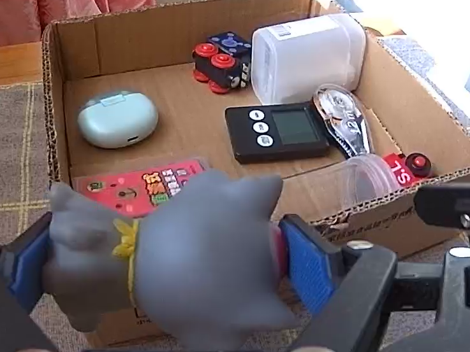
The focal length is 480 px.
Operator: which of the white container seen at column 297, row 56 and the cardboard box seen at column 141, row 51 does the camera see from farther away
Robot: The cardboard box
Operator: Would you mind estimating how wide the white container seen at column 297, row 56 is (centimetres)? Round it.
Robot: Approx. 6 centimetres
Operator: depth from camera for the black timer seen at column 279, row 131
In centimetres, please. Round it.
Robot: Approx. 34 centimetres
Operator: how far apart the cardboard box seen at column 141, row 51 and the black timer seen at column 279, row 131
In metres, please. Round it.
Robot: Approx. 0.15 metres
